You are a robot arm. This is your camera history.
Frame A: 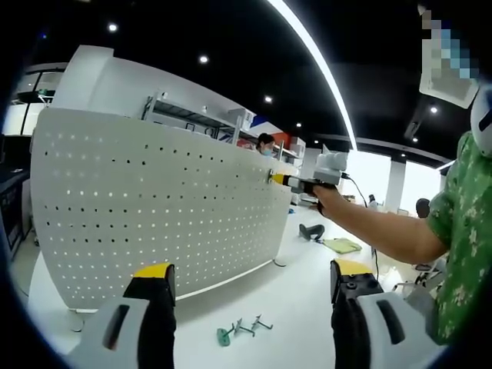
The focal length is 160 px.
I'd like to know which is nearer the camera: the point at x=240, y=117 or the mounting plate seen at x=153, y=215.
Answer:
the mounting plate seen at x=153, y=215
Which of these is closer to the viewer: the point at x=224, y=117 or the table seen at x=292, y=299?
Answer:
the table seen at x=292, y=299
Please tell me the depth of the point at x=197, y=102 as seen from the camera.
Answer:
2.6m
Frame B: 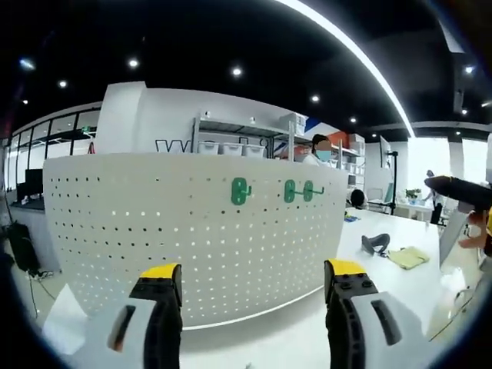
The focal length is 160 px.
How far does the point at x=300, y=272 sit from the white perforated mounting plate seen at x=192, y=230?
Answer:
0.3m
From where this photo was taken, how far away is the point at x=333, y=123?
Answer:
4.0m
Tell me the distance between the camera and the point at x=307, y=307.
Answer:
0.3m
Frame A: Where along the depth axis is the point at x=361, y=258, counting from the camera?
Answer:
0.7m
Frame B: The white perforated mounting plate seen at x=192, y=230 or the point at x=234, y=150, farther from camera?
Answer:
the point at x=234, y=150
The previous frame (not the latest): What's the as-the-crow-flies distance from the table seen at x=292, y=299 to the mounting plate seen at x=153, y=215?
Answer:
0.4m
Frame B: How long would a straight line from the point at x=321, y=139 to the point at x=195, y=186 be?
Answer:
1.6m
